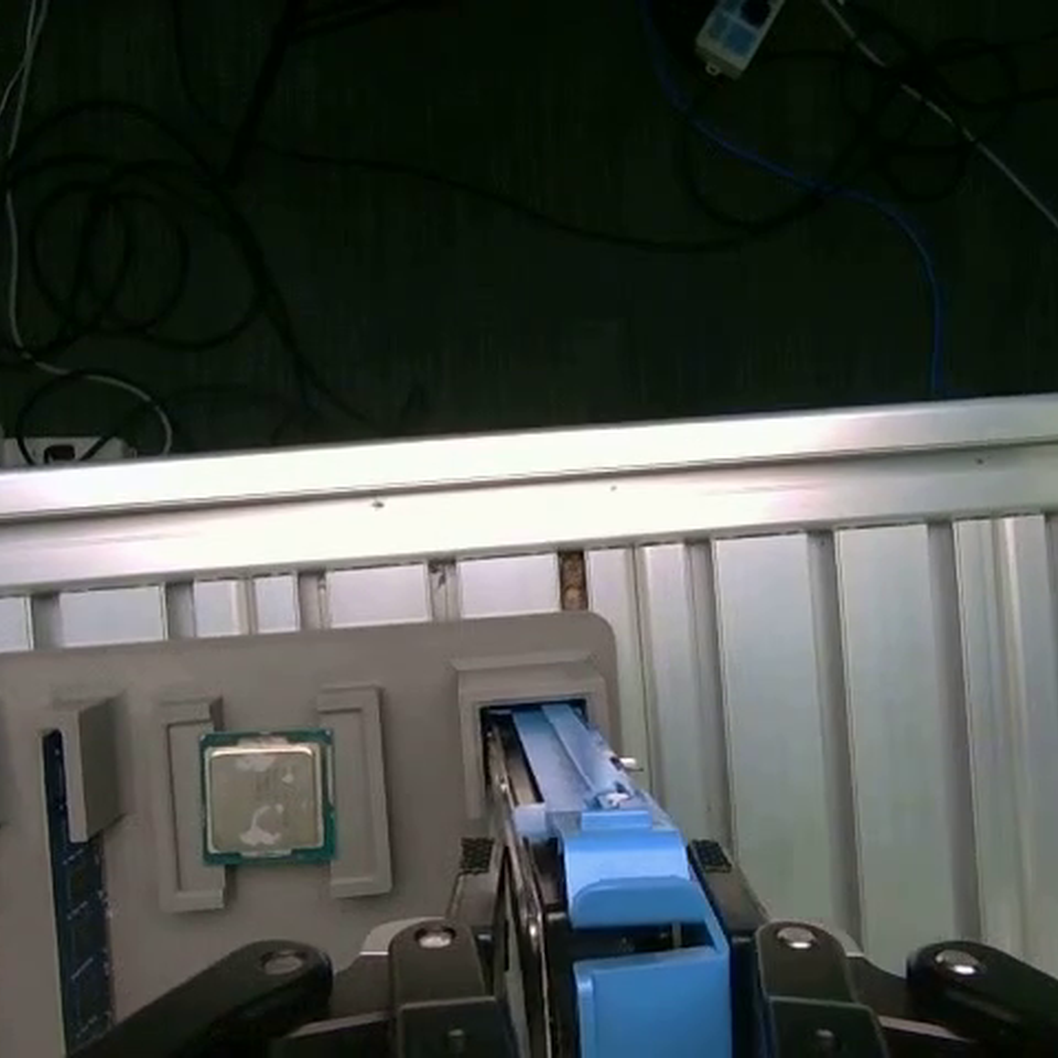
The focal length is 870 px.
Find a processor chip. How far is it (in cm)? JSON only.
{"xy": [265, 796], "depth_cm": 23.9}
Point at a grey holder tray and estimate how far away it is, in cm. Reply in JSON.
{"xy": [417, 664], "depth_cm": 25.4}
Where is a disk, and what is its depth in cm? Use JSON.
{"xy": [602, 884], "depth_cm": 11.3}
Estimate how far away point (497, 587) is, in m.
0.27
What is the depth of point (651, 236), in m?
1.12
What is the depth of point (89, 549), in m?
0.26
